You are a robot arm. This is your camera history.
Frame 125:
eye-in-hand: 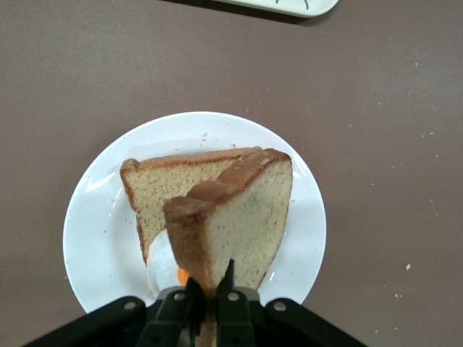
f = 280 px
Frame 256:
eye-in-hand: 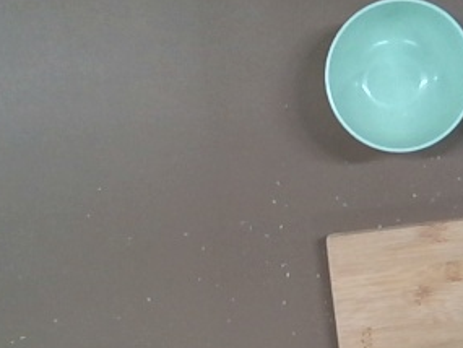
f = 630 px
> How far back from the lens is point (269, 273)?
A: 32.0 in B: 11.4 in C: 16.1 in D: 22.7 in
D
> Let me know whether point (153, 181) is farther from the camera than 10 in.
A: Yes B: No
A
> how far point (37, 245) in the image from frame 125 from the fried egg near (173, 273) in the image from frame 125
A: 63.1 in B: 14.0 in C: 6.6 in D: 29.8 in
C
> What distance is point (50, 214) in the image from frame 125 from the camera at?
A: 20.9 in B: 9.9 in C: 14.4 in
B
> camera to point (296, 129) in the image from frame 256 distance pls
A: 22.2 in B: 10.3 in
A
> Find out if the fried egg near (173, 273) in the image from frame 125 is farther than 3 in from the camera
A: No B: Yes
B
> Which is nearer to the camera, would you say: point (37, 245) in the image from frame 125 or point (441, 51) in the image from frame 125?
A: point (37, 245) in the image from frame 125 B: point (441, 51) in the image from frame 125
A
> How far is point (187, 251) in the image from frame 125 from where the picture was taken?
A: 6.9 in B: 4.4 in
B
